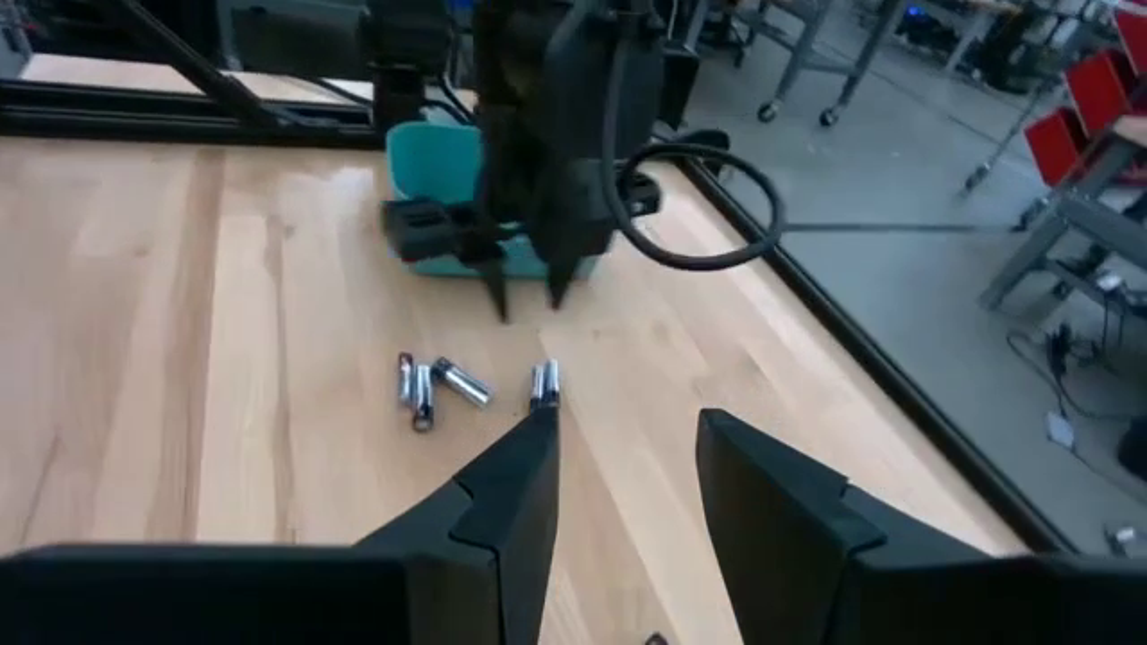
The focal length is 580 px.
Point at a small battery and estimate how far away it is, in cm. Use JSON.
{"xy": [452, 375], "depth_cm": 41.2}
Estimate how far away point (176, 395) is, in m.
0.359
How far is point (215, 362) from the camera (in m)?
0.384
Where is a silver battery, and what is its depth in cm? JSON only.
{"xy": [404, 357], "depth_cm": 41.5}
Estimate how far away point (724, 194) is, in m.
0.726
